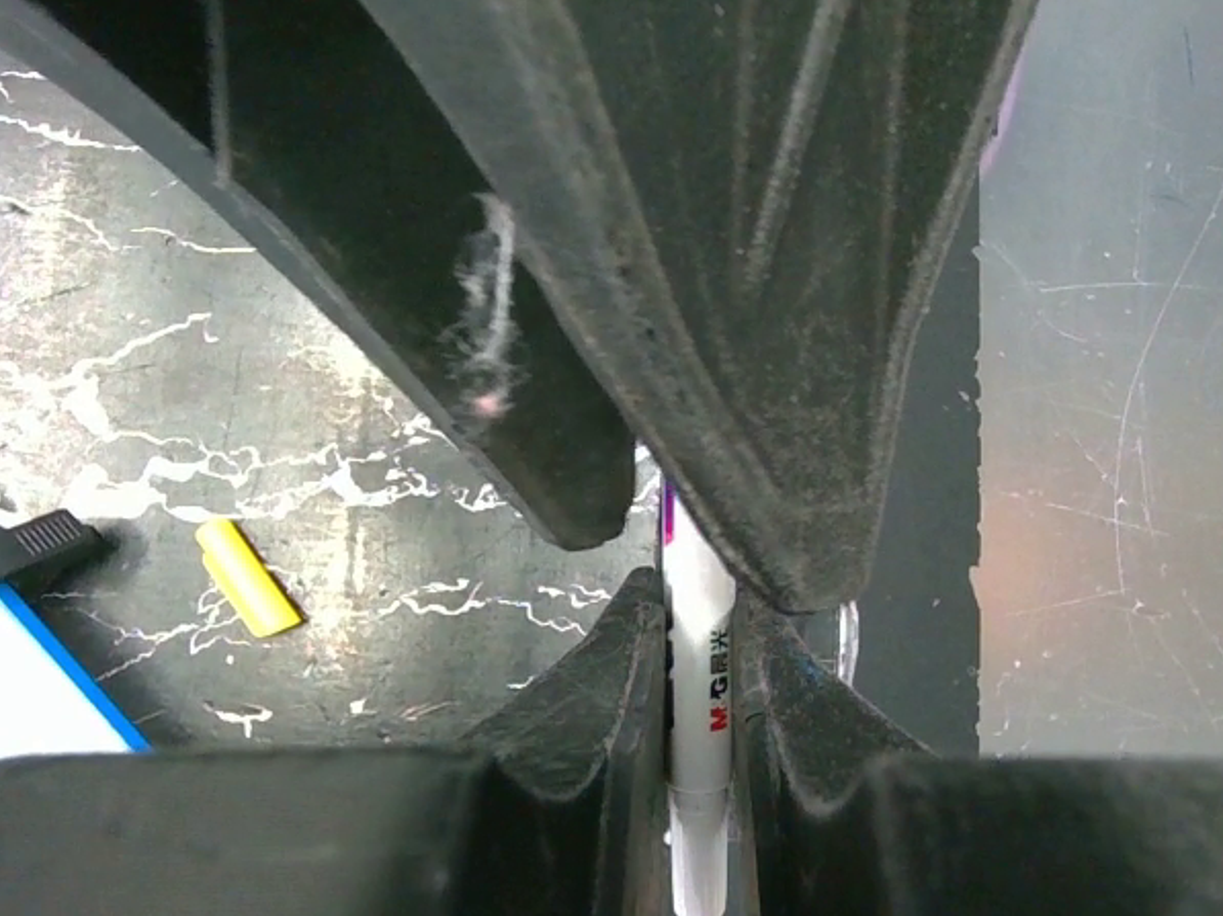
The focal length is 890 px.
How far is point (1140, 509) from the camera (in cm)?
36.2
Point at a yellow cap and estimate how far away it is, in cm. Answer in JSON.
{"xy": [248, 587], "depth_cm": 28.1}
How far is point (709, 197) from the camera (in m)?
0.070
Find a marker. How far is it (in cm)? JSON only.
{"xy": [695, 576], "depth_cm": 12.0}
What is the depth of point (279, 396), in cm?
29.7
